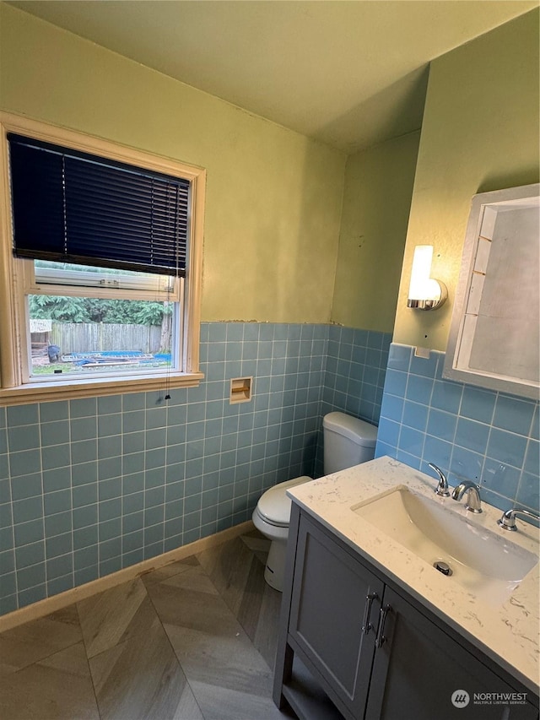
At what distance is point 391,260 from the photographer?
1.94 meters

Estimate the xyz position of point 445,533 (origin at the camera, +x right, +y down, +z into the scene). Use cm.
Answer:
(62, 61, 121)

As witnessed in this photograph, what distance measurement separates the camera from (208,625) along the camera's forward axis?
161 centimetres

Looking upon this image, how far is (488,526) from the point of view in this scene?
111 cm

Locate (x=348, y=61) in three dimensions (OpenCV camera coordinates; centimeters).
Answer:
(30, -115, 132)

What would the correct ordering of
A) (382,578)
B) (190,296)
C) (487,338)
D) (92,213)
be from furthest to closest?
1. (190,296)
2. (92,213)
3. (487,338)
4. (382,578)

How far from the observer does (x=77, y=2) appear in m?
1.13

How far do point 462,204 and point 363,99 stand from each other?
0.75 m

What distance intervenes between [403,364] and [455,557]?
2.38 feet

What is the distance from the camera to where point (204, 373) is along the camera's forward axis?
6.08 feet

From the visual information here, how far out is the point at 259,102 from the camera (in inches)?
65.2

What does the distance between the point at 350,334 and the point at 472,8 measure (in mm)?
1484

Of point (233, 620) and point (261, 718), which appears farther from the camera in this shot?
point (233, 620)

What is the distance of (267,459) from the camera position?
224cm

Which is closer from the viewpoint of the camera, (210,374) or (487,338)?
(487,338)

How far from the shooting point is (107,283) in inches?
61.5

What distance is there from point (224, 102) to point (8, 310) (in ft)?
4.49

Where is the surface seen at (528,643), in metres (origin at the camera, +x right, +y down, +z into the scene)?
(0.55, 0.61, 0.73)

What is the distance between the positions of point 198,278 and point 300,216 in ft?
2.53

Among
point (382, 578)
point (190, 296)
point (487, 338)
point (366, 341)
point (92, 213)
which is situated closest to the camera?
point (382, 578)

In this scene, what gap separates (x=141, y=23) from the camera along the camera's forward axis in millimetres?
1201

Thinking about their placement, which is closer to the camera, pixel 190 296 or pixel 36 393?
pixel 36 393

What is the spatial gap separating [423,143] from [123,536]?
227cm
